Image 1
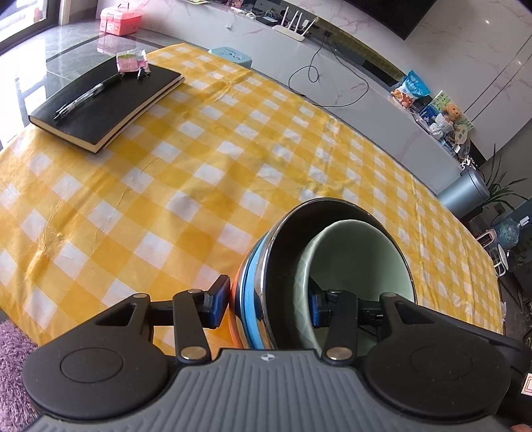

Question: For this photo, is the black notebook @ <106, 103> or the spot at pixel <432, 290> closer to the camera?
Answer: The black notebook @ <106, 103>, it seems.

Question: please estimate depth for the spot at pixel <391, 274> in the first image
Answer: Close to 15.9 cm.

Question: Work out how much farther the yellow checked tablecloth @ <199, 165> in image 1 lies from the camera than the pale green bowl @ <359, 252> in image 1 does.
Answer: By about 11.5 cm.

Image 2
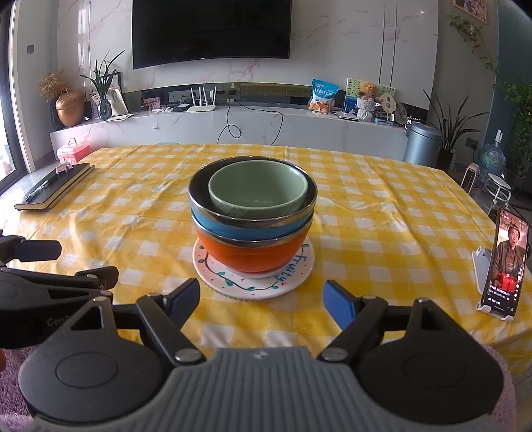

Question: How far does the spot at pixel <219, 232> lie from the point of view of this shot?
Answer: The camera is 21.3 cm from the spot at pixel <219, 232>.

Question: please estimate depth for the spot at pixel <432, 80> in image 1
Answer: It's about 117.8 cm away.

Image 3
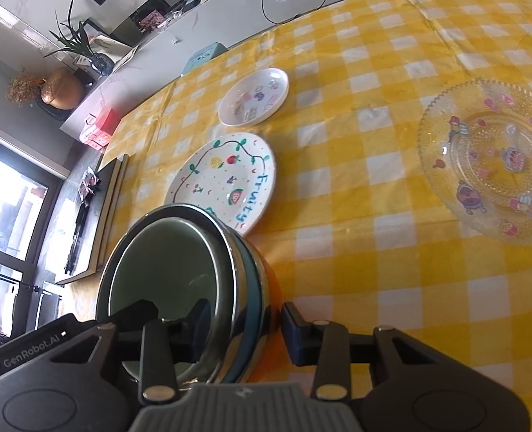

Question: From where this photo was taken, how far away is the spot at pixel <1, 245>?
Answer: It's 162.4 cm away.

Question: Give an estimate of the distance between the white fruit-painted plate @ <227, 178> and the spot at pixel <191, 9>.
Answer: Somewhere around 141.5 cm.

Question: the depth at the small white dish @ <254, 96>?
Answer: The camera is 34.4 cm from the small white dish @ <254, 96>.

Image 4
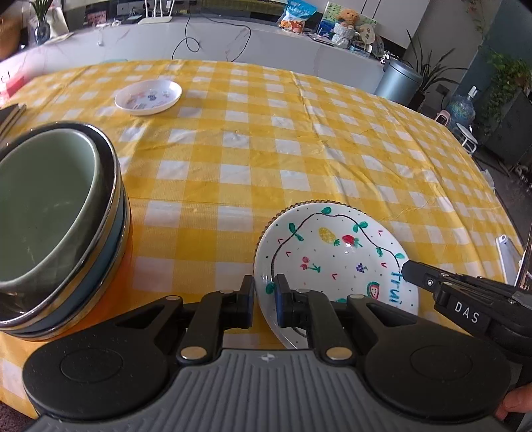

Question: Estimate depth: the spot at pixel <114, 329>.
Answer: The depth is 6.2 cm.

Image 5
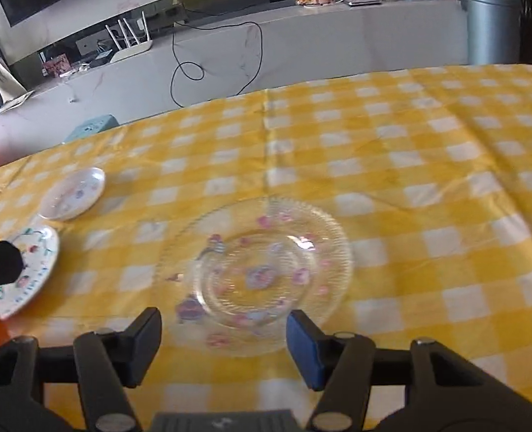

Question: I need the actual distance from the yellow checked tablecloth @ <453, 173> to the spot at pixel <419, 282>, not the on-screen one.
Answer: My estimate is 13.3 cm.

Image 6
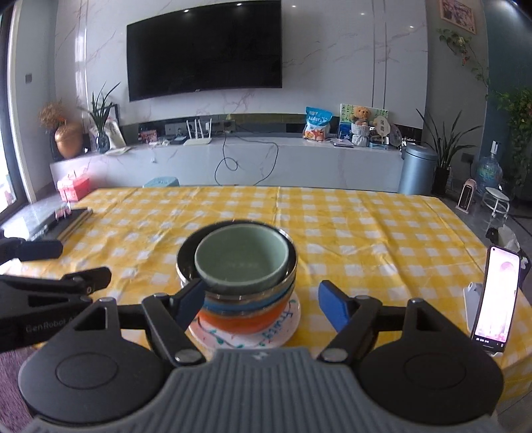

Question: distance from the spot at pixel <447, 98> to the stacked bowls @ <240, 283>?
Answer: Looks like 228.3 cm.

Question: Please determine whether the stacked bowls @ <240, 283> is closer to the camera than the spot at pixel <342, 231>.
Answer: yes

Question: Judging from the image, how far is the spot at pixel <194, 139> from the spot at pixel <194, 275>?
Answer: The distance is about 172.1 cm.

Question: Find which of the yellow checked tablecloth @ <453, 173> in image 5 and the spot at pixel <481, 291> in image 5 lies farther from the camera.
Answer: The yellow checked tablecloth @ <453, 173> in image 5, I'd say.

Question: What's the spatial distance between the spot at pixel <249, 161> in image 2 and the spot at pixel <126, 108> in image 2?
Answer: It comes to 199.8 cm.

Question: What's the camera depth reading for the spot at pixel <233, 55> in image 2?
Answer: Maybe 142.8 cm.

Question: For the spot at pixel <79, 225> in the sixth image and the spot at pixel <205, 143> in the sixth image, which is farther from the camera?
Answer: I think the spot at pixel <205, 143> in the sixth image.

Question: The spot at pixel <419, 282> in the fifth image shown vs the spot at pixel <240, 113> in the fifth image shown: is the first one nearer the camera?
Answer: yes

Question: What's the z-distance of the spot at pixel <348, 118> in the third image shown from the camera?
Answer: About 25.9 cm.

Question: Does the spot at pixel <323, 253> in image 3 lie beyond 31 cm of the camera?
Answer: no

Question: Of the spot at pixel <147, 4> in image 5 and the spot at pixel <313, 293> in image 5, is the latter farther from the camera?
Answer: no

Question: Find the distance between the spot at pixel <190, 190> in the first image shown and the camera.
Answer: I'd estimate 25.7 cm.

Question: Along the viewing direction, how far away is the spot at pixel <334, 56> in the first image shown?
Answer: The depth is 122.1 cm.

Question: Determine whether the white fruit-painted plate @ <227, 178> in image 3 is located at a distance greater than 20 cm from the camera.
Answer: yes

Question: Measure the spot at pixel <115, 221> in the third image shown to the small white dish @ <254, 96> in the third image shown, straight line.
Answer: 26.9 cm

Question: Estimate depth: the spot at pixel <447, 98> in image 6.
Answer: Approximately 144.8 cm.

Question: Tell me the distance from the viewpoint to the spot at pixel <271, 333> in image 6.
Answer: Close to 27.6 cm.

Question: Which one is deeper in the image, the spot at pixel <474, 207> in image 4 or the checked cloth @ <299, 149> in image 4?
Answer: The farther one is the spot at pixel <474, 207> in image 4.

